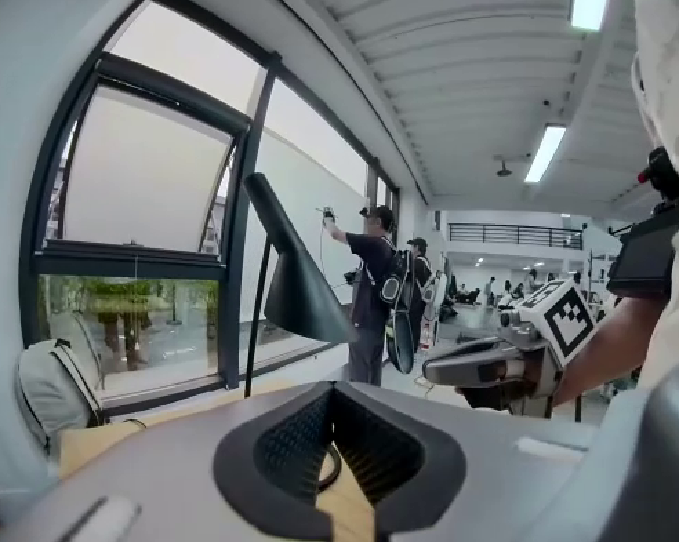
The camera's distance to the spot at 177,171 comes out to 0.84 m.
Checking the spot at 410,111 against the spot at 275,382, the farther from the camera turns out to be the spot at 410,111.
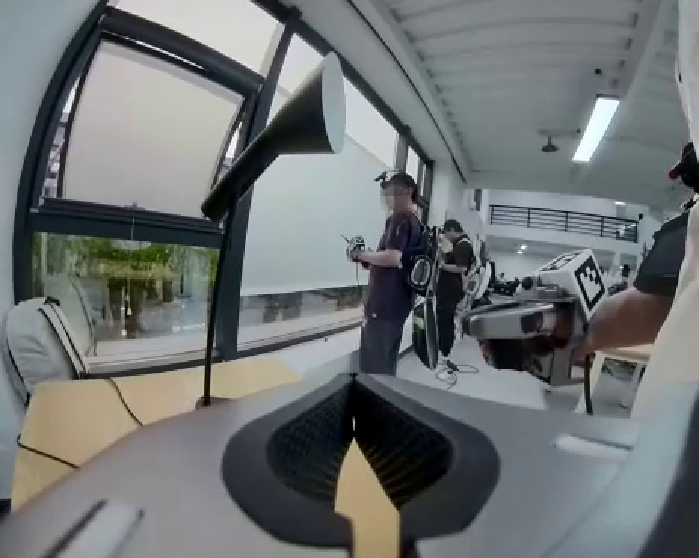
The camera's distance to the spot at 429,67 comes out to 1.53 m.
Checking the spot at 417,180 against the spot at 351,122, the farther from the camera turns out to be the spot at 417,180.
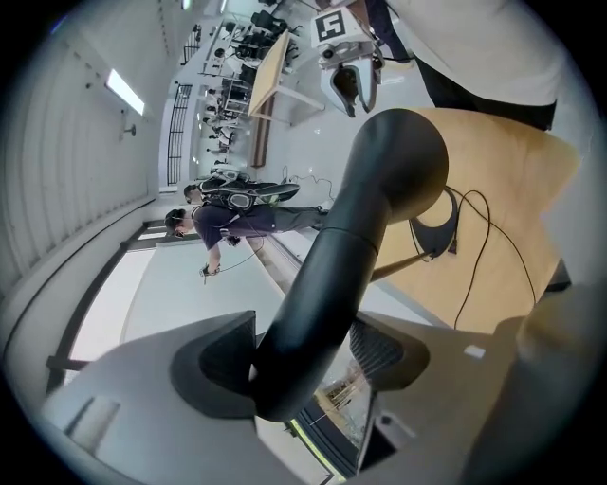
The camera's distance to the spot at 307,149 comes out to 1.86 m.
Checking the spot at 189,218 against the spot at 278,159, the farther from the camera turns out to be the spot at 278,159.
